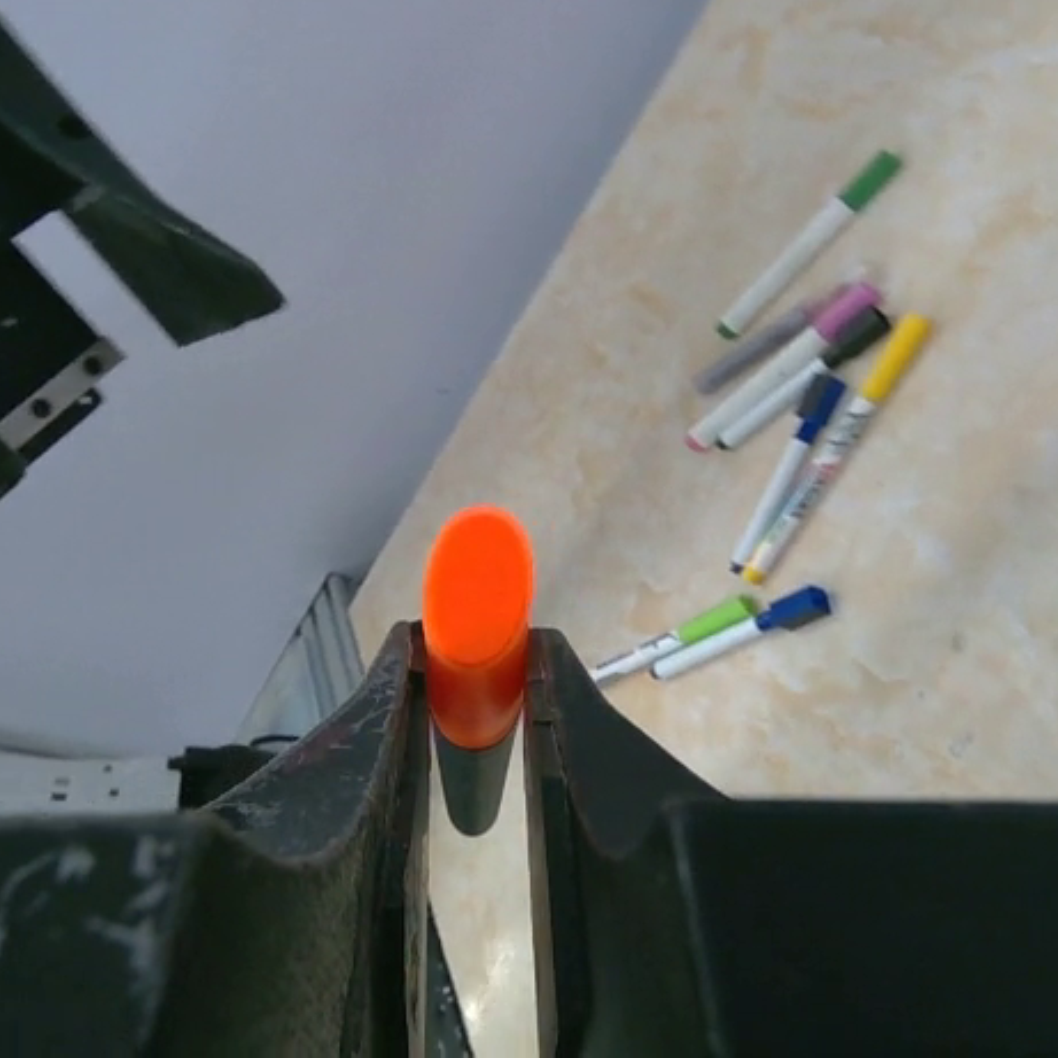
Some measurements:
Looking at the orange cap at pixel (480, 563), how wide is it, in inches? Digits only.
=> 0.6
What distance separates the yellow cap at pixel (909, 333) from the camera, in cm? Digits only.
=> 39.4
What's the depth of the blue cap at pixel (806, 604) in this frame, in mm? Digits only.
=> 388
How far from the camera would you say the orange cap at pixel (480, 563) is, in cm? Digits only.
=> 12.8
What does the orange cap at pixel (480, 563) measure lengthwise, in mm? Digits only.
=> 37
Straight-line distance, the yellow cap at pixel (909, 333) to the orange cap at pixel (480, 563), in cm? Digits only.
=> 33.2
